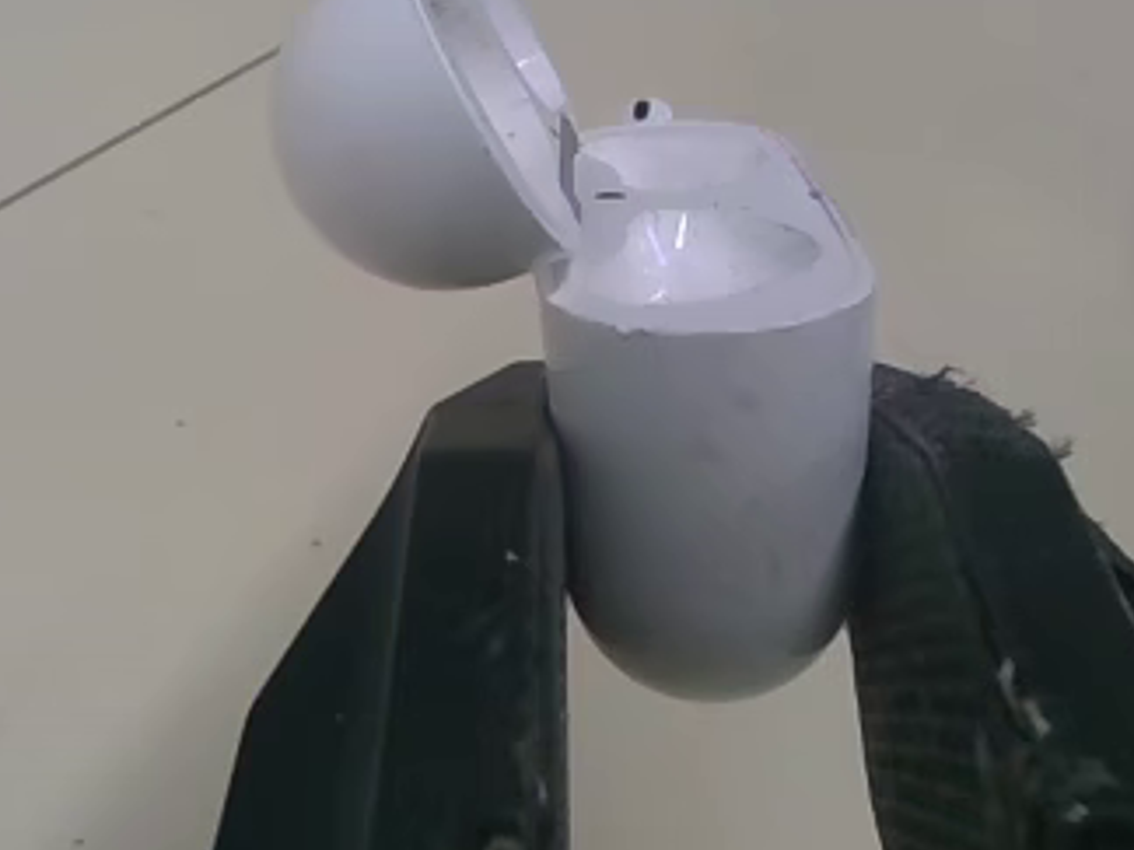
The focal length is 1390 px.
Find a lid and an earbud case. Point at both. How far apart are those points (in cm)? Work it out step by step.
Lid: pixel (386, 117), depth ≈ 8.0 cm
Earbud case: pixel (705, 470), depth ≈ 7.6 cm
Offset across the image ≈ 2.7 cm
Depth offset = 8.0 - 7.6 = 0.4 cm
Distance = √(offset across the image² + depth offset²) = √(2.7² + 0.4²) = 2.7 cm
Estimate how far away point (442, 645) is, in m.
0.064
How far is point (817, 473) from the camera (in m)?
0.078
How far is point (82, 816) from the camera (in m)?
0.177
